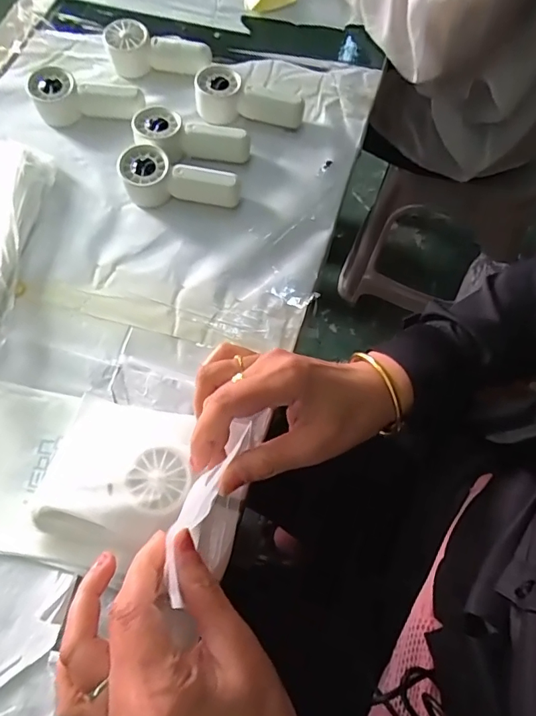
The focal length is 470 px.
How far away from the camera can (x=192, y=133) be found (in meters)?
0.44

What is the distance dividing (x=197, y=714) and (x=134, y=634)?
4.7cm

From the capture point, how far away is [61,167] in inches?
18.11

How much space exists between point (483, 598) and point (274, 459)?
0.469 ft

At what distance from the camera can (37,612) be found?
0.30 metres

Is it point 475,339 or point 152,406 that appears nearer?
point 475,339

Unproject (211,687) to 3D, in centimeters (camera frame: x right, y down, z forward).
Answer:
(-2.8, 16.2, 23.0)

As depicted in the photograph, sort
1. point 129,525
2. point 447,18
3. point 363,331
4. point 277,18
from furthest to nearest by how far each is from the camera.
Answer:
point 363,331 → point 277,18 → point 447,18 → point 129,525

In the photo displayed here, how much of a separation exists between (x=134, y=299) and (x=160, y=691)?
0.29 m

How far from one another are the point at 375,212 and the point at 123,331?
72.7 centimetres

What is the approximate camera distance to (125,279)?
41.4cm

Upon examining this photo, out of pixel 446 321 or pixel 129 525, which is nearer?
pixel 129 525

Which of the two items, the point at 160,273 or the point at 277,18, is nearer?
the point at 160,273

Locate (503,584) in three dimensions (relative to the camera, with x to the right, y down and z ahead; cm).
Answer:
(12.3, 11.9, 24.4)

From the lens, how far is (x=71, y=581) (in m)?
0.31

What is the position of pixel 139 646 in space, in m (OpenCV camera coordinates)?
(-0.062, 0.140, 0.227)

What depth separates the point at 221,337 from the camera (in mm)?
395

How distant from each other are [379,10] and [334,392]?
0.48m

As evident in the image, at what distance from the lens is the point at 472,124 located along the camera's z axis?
25.36 inches

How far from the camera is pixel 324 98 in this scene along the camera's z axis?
0.51 metres

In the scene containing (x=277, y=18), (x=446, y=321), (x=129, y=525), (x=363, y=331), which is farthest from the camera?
(x=363, y=331)

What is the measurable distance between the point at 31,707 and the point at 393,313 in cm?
105.8

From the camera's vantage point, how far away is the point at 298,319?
401 mm
